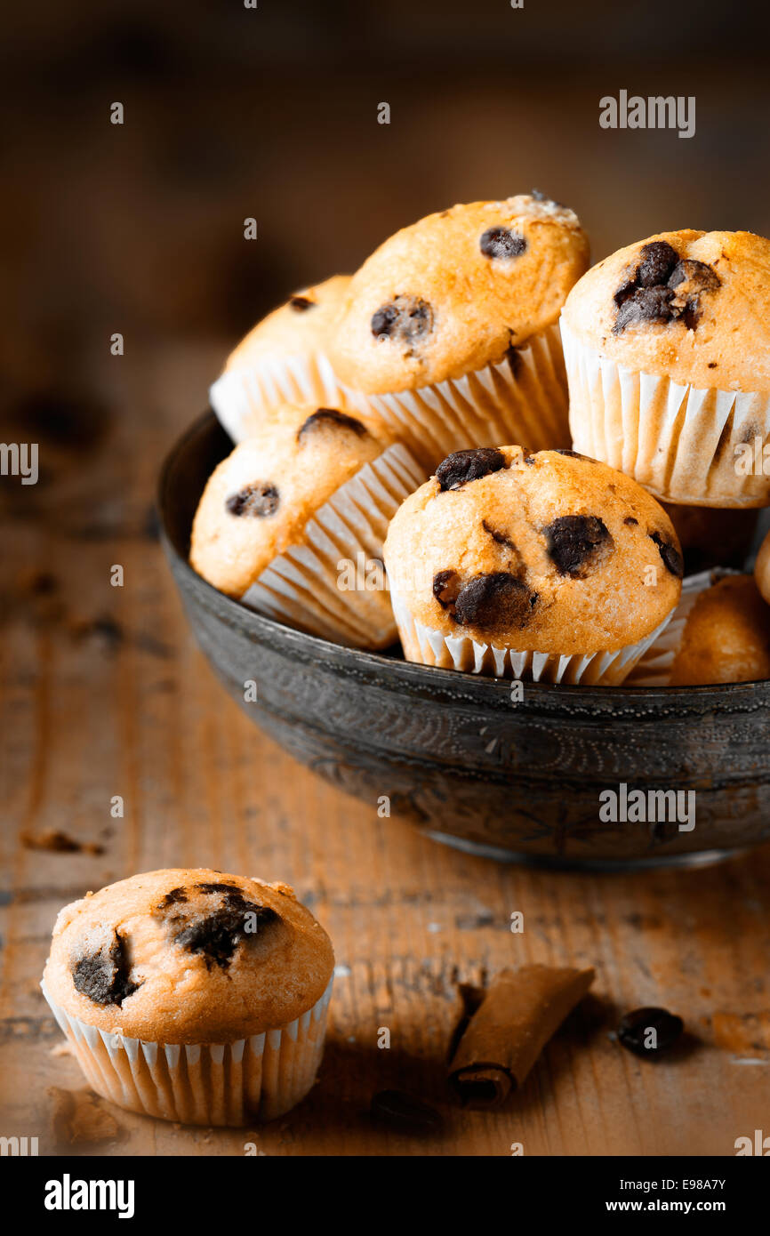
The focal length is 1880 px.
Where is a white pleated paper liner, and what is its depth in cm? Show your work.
Pixel: (202, 1070)
Endpoints: (81, 1067), (316, 1071)
Span in the image = √((316 - 81)² + (1071 - 1067)²) = 235 px
Physical span ≈ 4.0 cm
Depth = focal length × physical span / span in the image = 1880 × 4.0 / 235 = 32.0 cm
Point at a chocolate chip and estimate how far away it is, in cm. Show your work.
Pixel: (222, 926)
Endpoints: (188, 951), (255, 903)
Span in the image = √((255 - 188)² + (951 - 903)²) = 82 px
Physical span ≈ 1.4 cm
Depth = focal length × physical span / span in the image = 1880 × 1.4 / 82 = 32.1 cm
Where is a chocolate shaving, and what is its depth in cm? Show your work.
Pixel: (512, 1031)
Endpoints: (460, 1100), (561, 969)
Span in the image = √((561 - 460)² + (1100 - 969)²) = 165 px
Physical span ≈ 3.0 cm
Depth = focal length × physical span / span in the image = 1880 × 3.0 / 165 = 34.2 cm
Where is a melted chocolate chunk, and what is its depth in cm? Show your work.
Pixel: (664, 288)
Endpoints: (618, 309), (709, 267)
Span in the image = √((709 - 618)² + (309 - 267)²) = 100 px
Physical span ≈ 1.8 cm
Depth = focal length × physical span / span in the image = 1880 × 1.8 / 100 = 33.8 cm
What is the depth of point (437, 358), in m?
0.36
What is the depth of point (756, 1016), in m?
0.36
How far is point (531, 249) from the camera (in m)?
0.36
